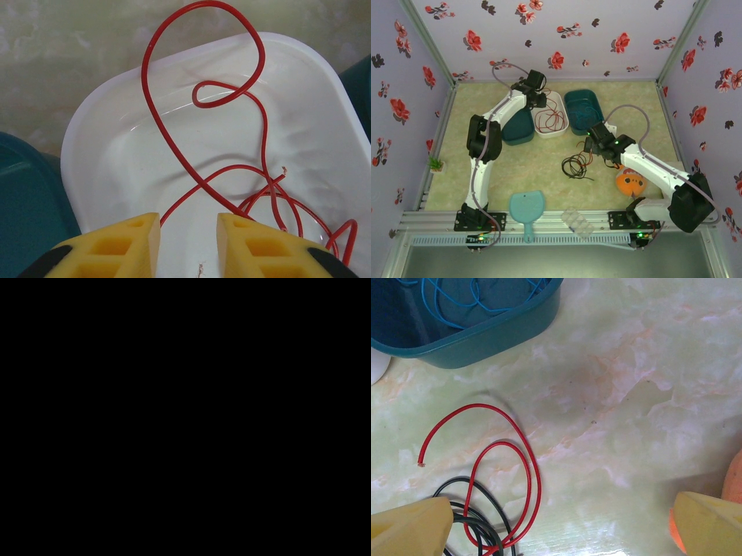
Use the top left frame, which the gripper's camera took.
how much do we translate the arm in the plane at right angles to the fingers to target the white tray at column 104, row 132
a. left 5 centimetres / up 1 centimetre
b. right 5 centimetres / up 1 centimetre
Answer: a
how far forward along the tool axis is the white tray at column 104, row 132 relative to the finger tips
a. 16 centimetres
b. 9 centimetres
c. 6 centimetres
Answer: c
